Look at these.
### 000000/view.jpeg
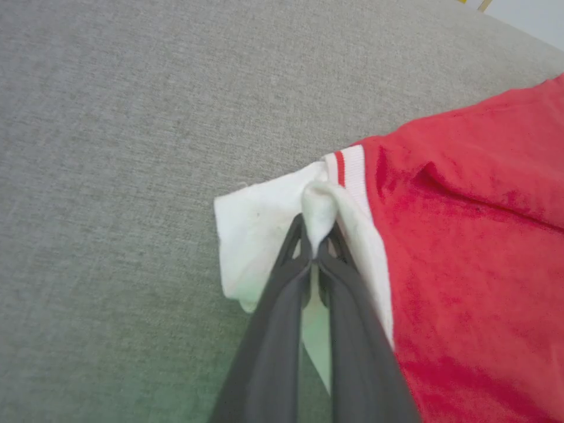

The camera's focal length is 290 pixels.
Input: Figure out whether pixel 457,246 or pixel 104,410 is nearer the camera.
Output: pixel 104,410
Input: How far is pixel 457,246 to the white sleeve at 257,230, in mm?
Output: 102 millimetres
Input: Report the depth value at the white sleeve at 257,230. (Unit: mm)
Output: 121 millimetres
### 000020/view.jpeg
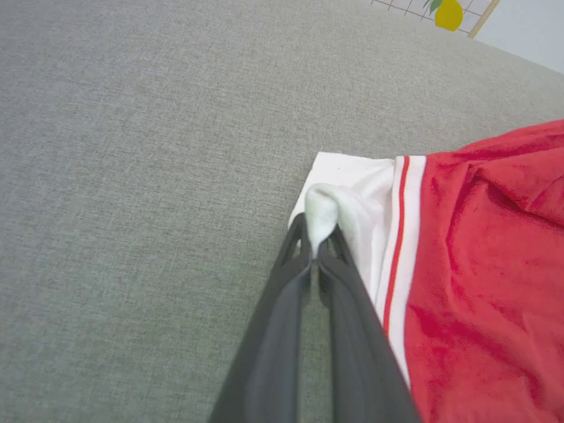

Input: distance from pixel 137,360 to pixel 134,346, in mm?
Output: 6 millimetres
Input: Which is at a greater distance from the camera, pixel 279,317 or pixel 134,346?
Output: pixel 134,346
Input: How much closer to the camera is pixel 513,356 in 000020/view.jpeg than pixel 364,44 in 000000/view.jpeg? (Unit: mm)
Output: 51 millimetres
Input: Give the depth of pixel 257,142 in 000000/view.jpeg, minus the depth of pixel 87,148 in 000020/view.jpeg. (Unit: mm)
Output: -29 millimetres
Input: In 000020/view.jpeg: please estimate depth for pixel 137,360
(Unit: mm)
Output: 136 millimetres
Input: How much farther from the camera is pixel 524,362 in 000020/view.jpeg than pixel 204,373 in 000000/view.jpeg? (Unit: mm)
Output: 30 millimetres
